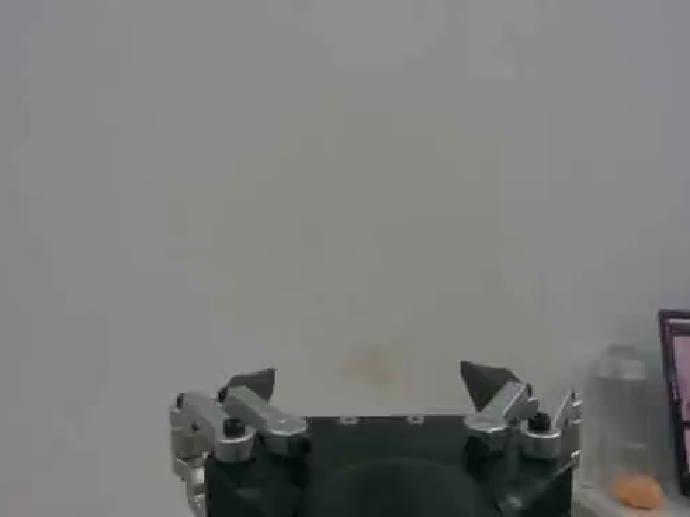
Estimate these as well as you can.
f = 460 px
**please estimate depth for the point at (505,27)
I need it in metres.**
0.742 m.

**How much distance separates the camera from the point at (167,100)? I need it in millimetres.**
677 mm.

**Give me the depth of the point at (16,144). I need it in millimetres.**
656 mm.

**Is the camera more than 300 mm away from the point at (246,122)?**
Yes.

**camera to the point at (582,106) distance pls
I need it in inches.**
29.4 in.

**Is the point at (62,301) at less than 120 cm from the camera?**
Yes.

